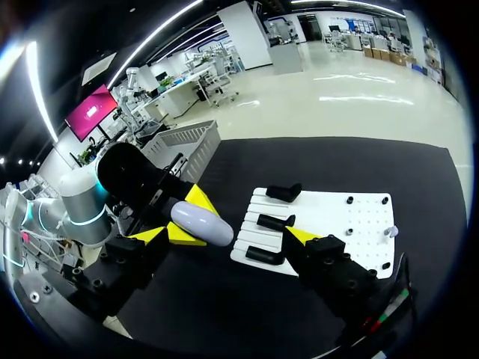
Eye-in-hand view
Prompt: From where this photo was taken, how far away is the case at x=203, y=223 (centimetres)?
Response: 11.3 centimetres

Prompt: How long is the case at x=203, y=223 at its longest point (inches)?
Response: 2.2 inches

